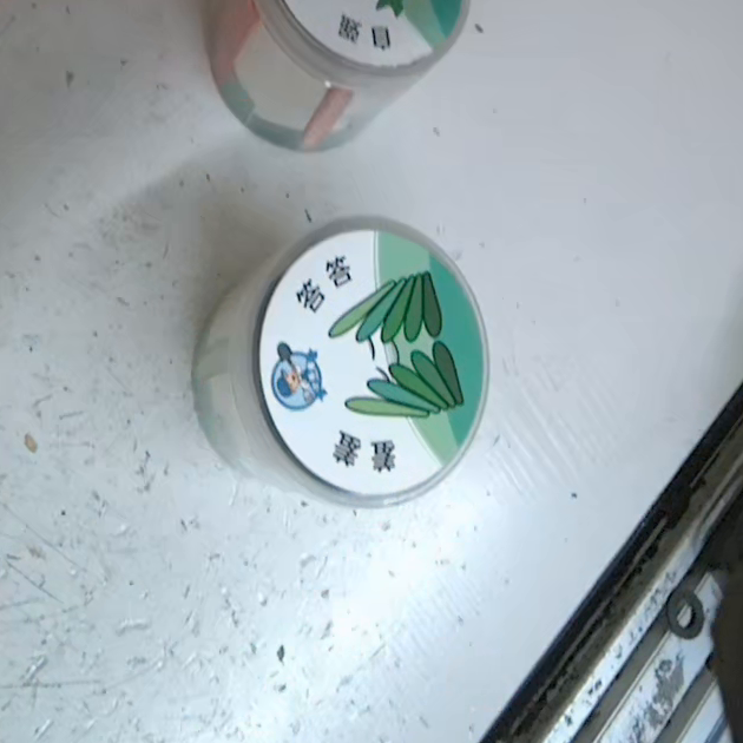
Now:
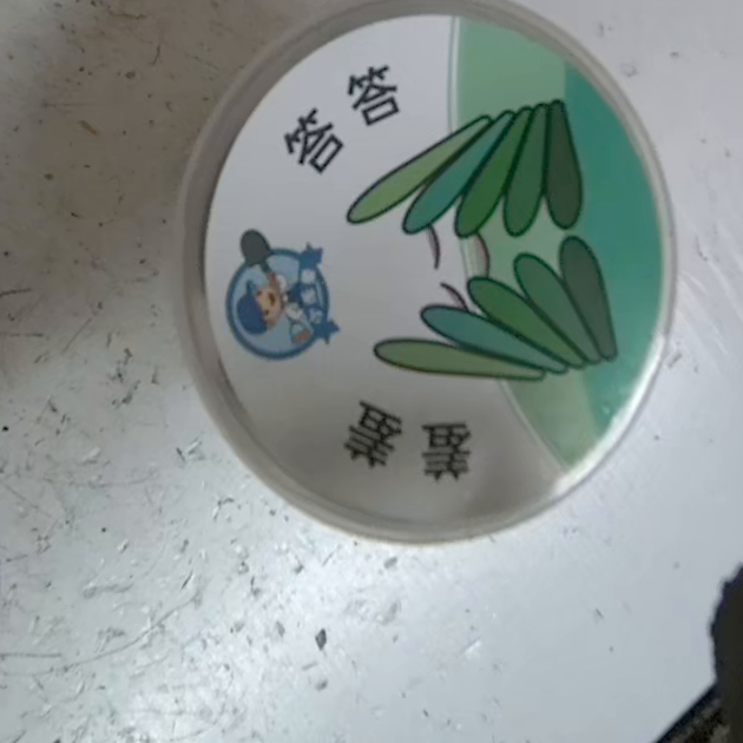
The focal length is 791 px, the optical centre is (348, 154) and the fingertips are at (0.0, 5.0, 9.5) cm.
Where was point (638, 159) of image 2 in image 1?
[467, 301]
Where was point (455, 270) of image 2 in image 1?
[382, 360]
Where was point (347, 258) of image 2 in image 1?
[329, 356]
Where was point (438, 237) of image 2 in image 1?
[373, 343]
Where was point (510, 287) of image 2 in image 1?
[409, 368]
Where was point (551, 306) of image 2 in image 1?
[430, 377]
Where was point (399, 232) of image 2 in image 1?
[354, 341]
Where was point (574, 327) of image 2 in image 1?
[442, 388]
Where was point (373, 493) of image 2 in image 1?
[348, 481]
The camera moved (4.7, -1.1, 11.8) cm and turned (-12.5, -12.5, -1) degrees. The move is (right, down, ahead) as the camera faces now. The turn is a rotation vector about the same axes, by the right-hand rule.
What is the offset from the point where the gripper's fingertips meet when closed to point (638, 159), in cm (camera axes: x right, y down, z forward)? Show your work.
In image 1: (467, 301)
Lens distortion: small, but non-square pixels can throw off triangulation
Depth by eye ≈ 12.9 cm
Right of the camera = (x − centre x) × depth / focal length = (638 − 348) × 12.9 / 791 = 4.7 cm
Down from the camera = (y − centre y) × depth / focal length = (159 − 154) × 12.9 / 791 = 0.1 cm
Offset = (right, down, depth) − fingertips = (4.7, 0.1, 12.9) − (0.0, 5.0, 9.5) = (4.7, -4.9, 3.4) cm
Between the fingers? no
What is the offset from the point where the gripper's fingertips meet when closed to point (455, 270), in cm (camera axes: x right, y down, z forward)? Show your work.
In image 1: (382, 360)
Lens distortion: small
With the camera's turn undone = (382, 360) rotated by (12.5, 12.5, 1) degrees = (554, 188)
Parallax in x = 554 − 455 = 99 px
Pixels from centre = 554 − 348 = 206 px
Depth = (focal length × move right − pixels from centre × move ahead) / parallax = (791 × 4.7 − 206 × 11.8) / 99 = (3717.7 − 2430.8) / 99 = 1286.9 / 99 = 13.0 cm
Right of the camera = (x − centre x) × depth / focal length = (455 − 348) × 13.0 / 791 = 1.8 cm
Down from the camera = (y − centre y) × depth / focal length = (270 − 154) × 13.0 / 791 = 1.9 cm
Offset = (right, down, depth) − fingertips = (1.8, 1.9, 13.0) − (0.0, 5.0, 9.5) = (1.8, -3.1, 3.5) cm
Between the fingers? no
